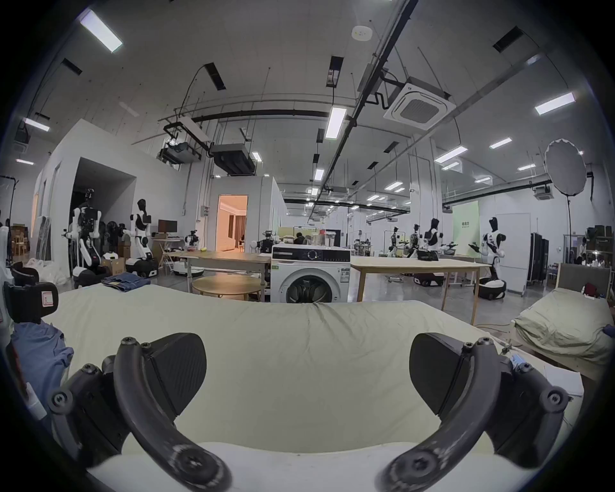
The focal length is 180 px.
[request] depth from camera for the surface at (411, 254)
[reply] 481.5 cm.
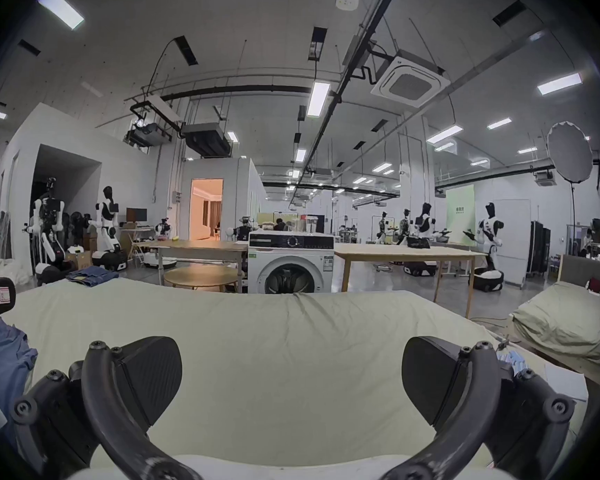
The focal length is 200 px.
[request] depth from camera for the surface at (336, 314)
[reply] 69.6 cm.
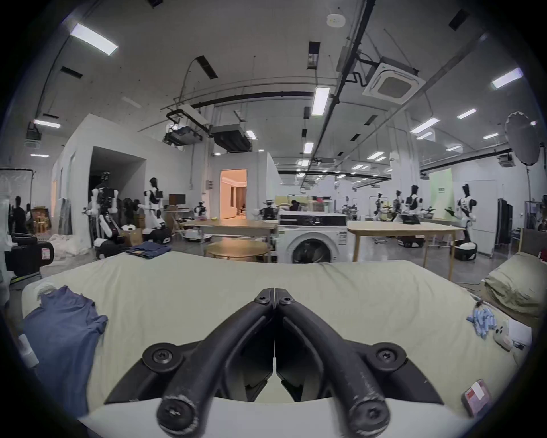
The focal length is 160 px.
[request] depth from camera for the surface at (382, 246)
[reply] 338.7 cm.
